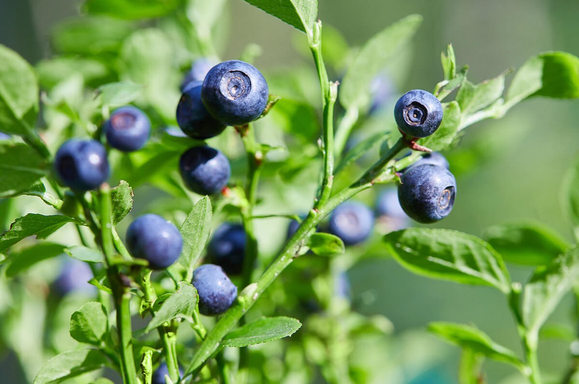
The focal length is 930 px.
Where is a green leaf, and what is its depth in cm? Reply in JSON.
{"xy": [448, 257], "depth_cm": 13.1}
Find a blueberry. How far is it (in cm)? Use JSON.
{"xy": [234, 93], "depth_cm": 11.7}
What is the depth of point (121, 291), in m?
0.104
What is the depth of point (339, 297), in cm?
17.1
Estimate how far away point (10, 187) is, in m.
0.102
